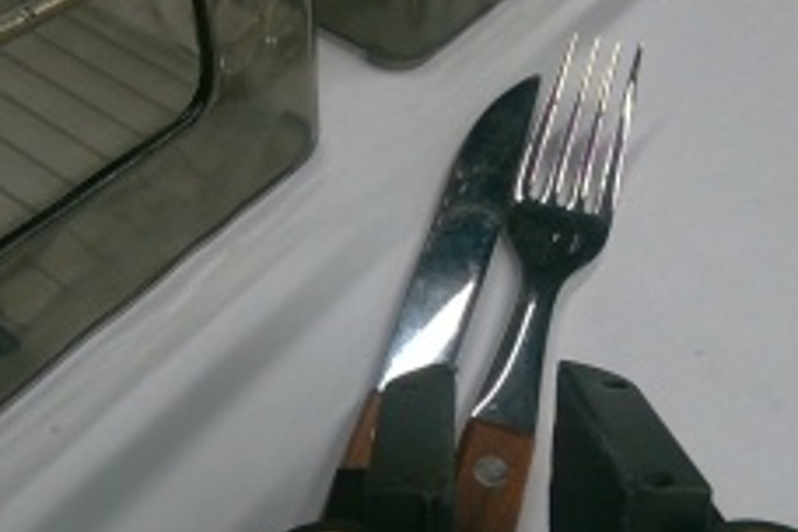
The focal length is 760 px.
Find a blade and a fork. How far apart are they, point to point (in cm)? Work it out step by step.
Blade: pixel (481, 176), depth ≈ 17.9 cm
Fork: pixel (561, 215), depth ≈ 17.7 cm
Offset across the image ≈ 2.1 cm
Depth offset = 17.9 − 17.7 = 0.2 cm
Total distance = √(offset across the image² + depth offset²) = √(2.1² + 0.2²) = 2.1 cm
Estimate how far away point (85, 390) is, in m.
0.144
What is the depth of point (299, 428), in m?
0.144
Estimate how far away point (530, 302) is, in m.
0.161
